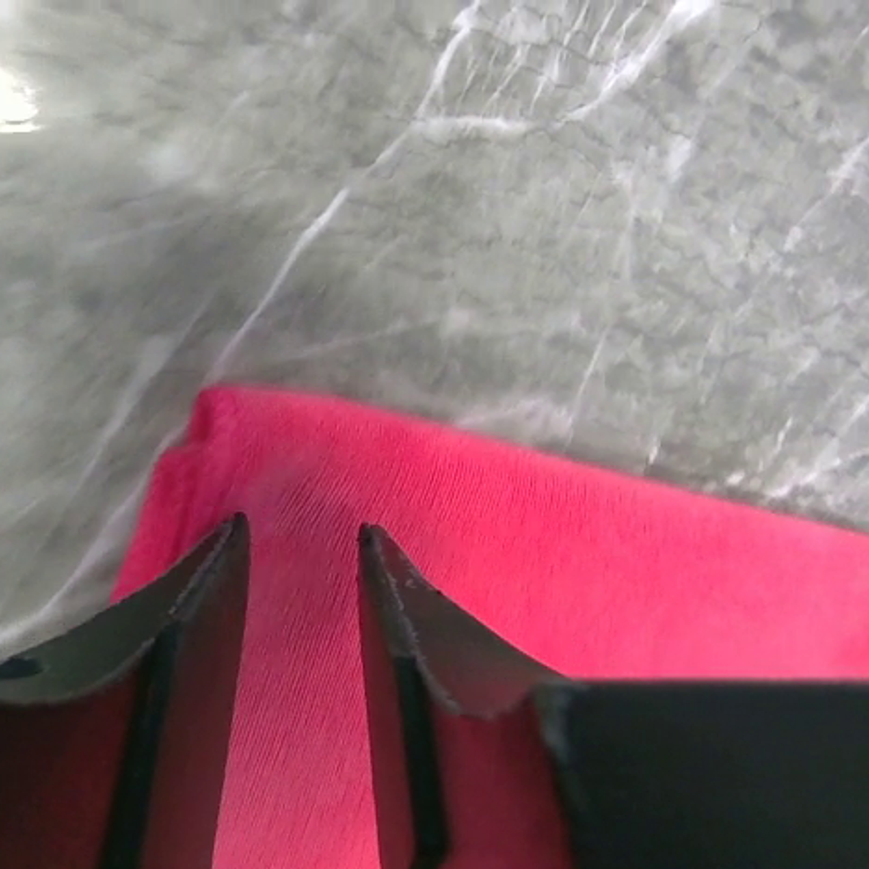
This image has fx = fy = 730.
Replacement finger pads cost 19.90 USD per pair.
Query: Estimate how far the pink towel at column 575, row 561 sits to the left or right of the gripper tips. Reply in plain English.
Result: The lateral offset of the pink towel at column 575, row 561 from the gripper fingertips is 0.08 m to the right.
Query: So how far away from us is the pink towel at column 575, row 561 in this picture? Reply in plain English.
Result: The pink towel at column 575, row 561 has a depth from the camera of 0.21 m.
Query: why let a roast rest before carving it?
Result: Resting lets the meat hold on to more of its juices when it's cut.
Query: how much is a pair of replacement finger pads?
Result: A pair costs 19.90 USD.
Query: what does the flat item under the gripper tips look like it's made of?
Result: Soft fabric
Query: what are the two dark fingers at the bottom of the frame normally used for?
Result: They're used to grip and pick up objects.
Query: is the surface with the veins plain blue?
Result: No, the veined surface is grey with white veins.
